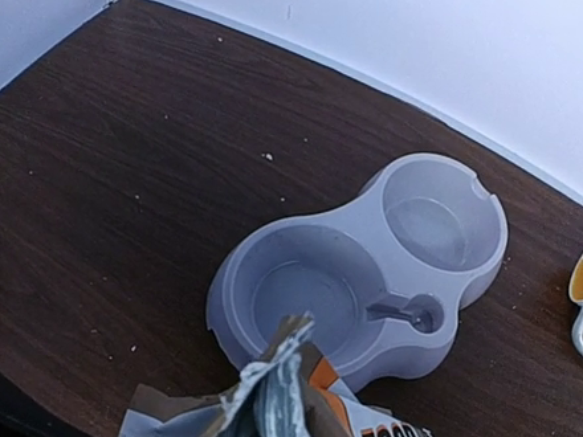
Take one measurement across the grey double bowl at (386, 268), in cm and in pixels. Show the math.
True size ≈ 15.8 cm
Edge pixels: (327, 212), (410, 378)
Apparent size = √((410 − 327)² + (378 − 212)²) = 186 px
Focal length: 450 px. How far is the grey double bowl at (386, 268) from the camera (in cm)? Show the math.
Distance from the camera = focal length × true size / apparent size = 450 × 15.8 / 186 = 38.2 cm
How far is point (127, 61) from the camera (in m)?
0.52
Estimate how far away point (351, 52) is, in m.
0.55
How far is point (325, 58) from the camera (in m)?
0.57
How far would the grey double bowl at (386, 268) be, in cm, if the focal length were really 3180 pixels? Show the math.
Distance from the camera = focal length × true size / apparent size = 3180 × 15.8 / 186 = 270.1 cm
